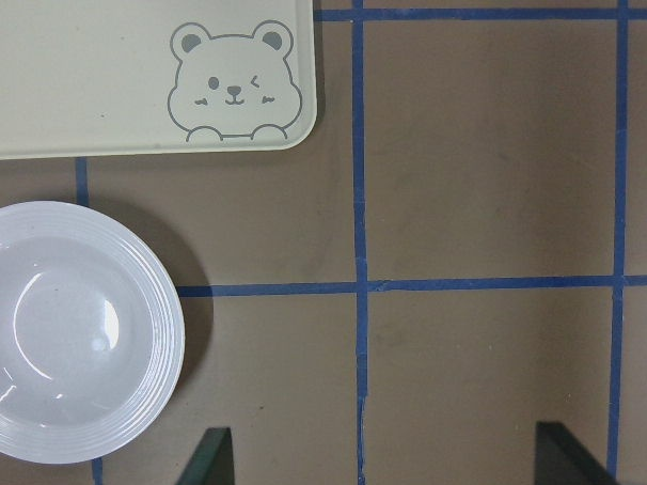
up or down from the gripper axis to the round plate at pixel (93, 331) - Down.
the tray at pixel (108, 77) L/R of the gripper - Left.
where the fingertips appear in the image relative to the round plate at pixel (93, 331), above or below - Below.
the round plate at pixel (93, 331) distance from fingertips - 37.4 centimeters.
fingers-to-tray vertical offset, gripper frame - Up: 18.2 centimeters.
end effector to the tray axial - 29.1 centimeters.
